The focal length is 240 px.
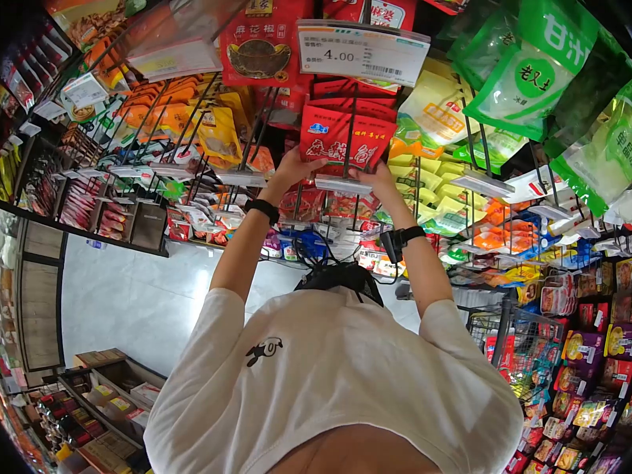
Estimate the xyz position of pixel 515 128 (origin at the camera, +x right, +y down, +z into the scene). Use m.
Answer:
(0.252, -0.141, 0.207)

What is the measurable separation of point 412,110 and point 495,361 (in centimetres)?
69.0

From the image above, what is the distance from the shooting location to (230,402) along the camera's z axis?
16.9cm

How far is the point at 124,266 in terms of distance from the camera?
139.6cm

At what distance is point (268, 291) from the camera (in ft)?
4.476

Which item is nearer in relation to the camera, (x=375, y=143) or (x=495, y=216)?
(x=375, y=143)

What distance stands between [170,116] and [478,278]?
5.313 feet

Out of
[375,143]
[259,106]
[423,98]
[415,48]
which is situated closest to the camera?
[415,48]

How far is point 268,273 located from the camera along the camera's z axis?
4.983 feet

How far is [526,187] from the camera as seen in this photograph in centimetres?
41.7

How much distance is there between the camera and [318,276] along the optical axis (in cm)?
55.8

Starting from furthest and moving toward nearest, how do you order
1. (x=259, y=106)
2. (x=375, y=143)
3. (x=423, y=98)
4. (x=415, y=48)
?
(x=259, y=106) > (x=375, y=143) > (x=423, y=98) > (x=415, y=48)

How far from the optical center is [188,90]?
45.4cm

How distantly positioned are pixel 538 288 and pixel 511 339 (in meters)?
0.872

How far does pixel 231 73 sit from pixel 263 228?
0.278 metres

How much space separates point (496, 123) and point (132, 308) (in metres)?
1.950

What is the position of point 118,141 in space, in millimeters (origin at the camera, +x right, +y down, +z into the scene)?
(-692, -337, 589)

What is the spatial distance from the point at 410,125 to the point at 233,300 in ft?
1.475

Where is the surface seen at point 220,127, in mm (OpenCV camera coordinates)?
(-204, -231, 450)

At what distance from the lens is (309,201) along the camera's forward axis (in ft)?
2.388

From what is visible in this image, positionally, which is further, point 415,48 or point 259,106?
point 259,106

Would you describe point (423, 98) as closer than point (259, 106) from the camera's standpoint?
Yes

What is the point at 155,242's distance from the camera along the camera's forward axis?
1.325 metres
